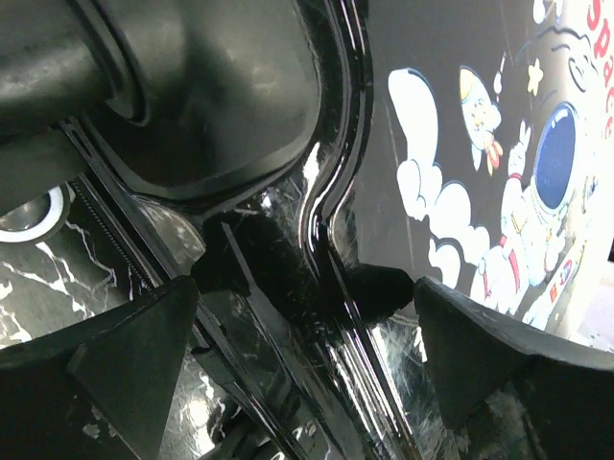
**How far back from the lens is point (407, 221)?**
0.14 meters from the camera.

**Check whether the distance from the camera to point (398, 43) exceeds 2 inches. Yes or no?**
Yes.

